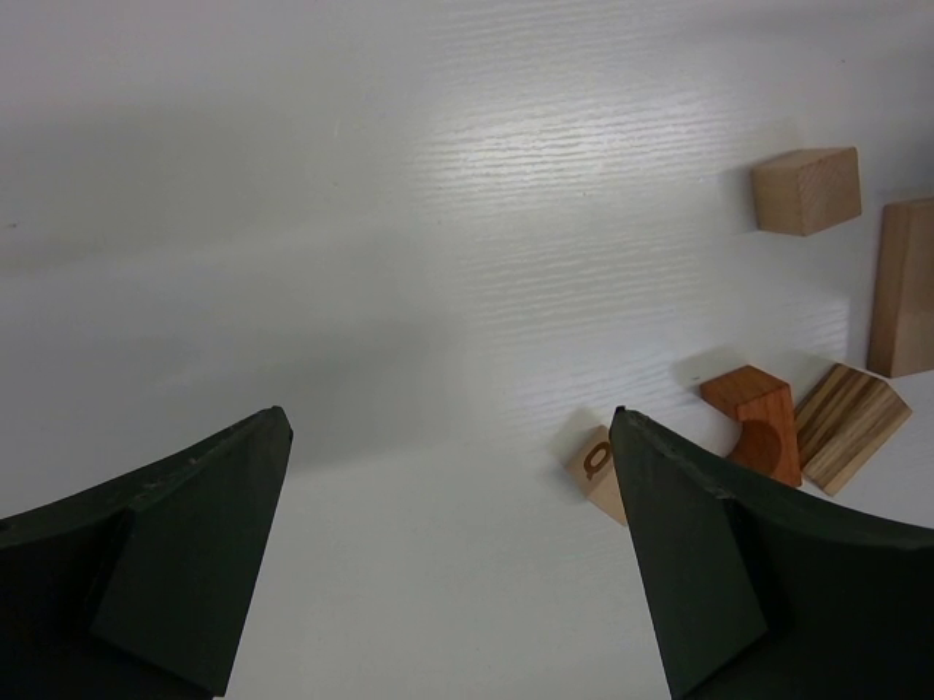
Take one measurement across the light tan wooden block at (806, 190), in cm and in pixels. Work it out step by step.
True size ≈ 3.7 cm
Edge pixels: (803, 151), (810, 234)
Size in the image = √((810 − 803)² + (234 − 151)²) = 83 px
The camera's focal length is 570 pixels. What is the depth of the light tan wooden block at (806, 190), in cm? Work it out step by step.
Depth = focal length × true size ÷ size in the image = 570 × 3.7 ÷ 83 = 25.4 cm
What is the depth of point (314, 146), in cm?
22.1
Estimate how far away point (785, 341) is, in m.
0.293
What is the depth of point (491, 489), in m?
0.282
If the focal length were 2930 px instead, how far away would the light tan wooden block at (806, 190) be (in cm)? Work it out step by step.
Depth = focal length × true size ÷ size in the image = 2930 × 3.7 ÷ 83 = 130.6 cm
